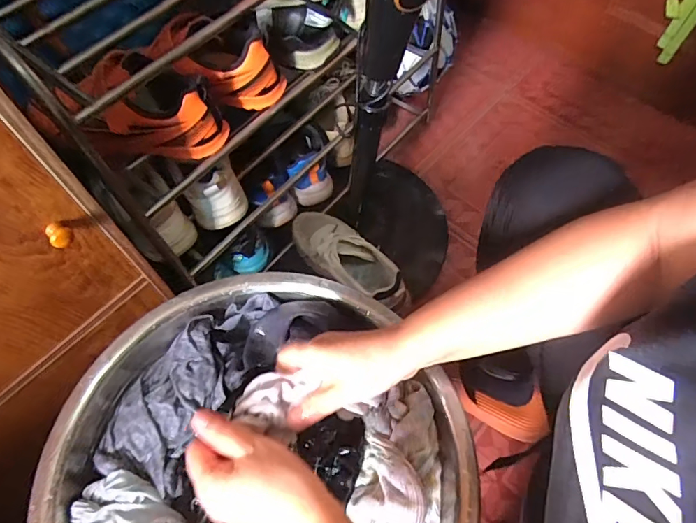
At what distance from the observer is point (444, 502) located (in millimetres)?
419

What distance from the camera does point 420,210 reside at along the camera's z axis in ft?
3.398

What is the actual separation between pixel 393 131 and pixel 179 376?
0.771 m

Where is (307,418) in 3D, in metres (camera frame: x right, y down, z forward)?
(-0.032, 0.124, 0.361)

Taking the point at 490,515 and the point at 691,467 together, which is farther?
the point at 490,515

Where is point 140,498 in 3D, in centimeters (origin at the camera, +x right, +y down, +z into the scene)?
(-18.6, 21.2, 41.0)

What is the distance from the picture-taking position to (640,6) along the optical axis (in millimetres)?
952

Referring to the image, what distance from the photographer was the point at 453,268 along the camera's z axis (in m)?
0.869

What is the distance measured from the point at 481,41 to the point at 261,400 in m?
1.133

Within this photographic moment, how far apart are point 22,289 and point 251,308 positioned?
0.210 meters

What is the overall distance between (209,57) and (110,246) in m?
0.310

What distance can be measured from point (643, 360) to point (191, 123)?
0.493m

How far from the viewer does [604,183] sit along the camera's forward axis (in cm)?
37.9

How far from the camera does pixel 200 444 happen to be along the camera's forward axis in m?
0.353

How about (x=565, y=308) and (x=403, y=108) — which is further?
(x=403, y=108)

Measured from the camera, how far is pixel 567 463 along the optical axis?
0.256m

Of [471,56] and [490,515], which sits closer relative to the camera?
[490,515]

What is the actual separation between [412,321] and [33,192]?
0.324m

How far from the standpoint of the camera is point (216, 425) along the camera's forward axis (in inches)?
13.73

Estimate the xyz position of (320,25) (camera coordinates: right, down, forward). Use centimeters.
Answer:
(-3.6, -30.9, 60.1)

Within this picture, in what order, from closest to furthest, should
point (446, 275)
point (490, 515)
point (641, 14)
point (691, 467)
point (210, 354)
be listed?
point (691, 467)
point (210, 354)
point (490, 515)
point (446, 275)
point (641, 14)

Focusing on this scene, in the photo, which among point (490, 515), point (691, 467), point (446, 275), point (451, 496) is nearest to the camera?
point (691, 467)

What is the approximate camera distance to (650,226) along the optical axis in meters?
0.311
